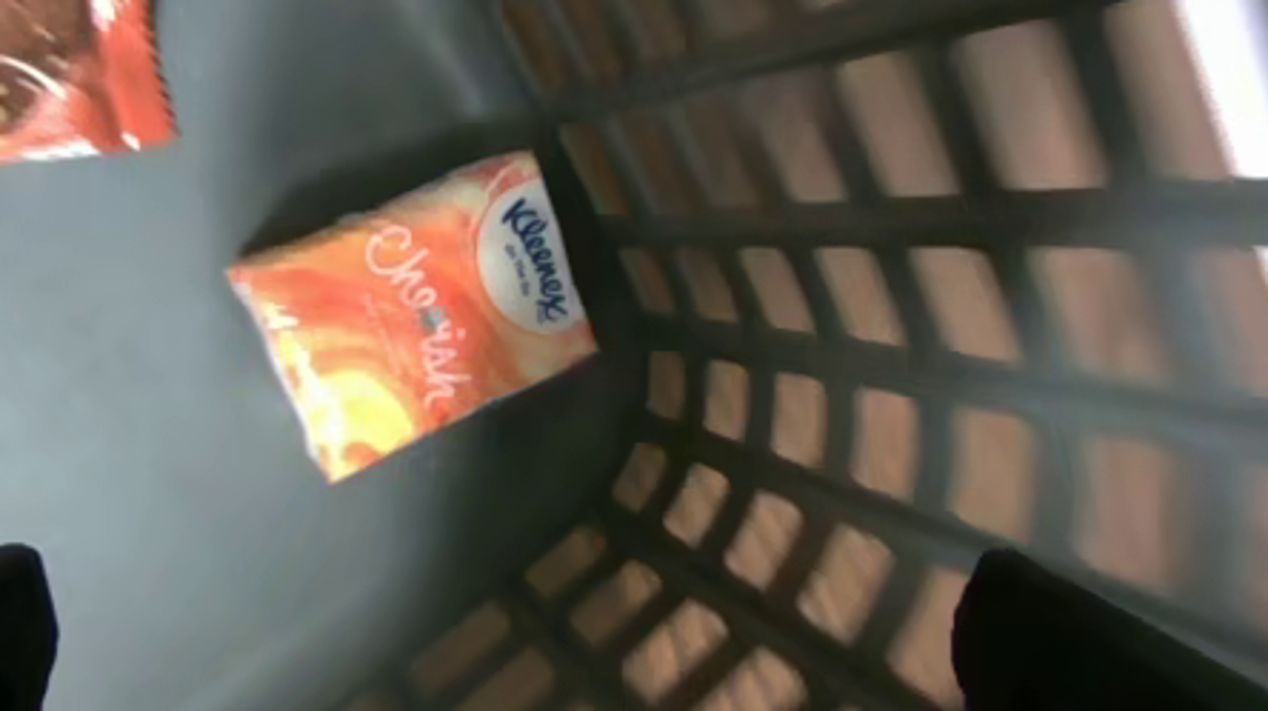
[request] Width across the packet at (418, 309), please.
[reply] It measures about 2.8 inches.
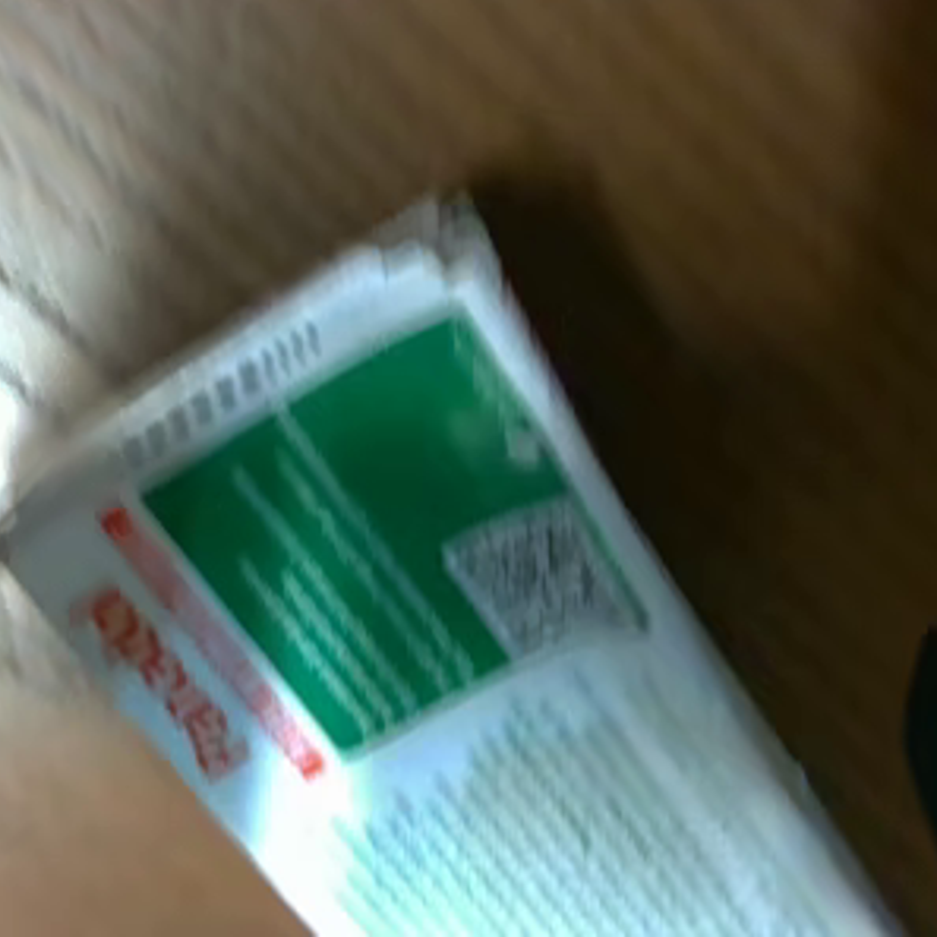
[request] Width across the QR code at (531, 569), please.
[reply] It measures about 0.5 inches.
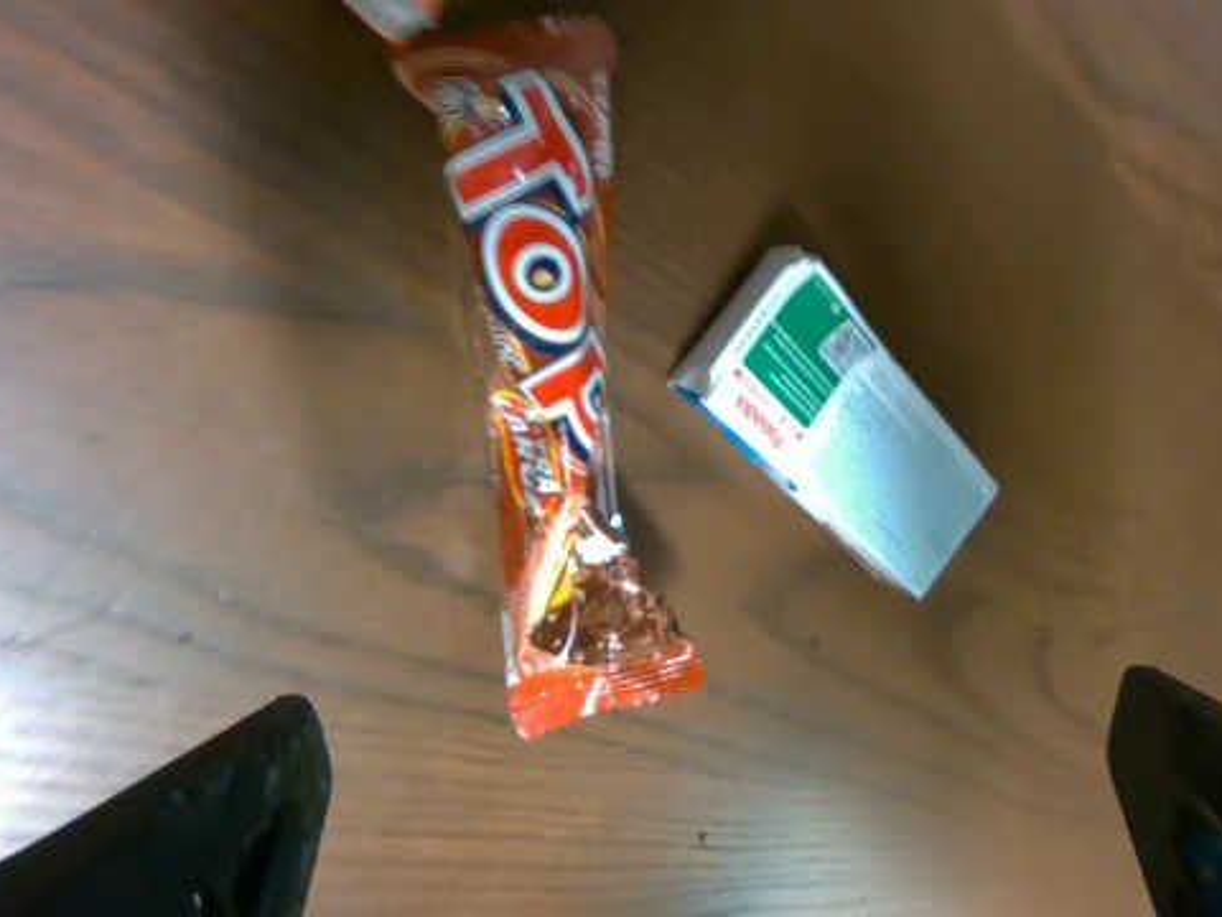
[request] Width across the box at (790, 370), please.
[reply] It measures about 2.0 inches.
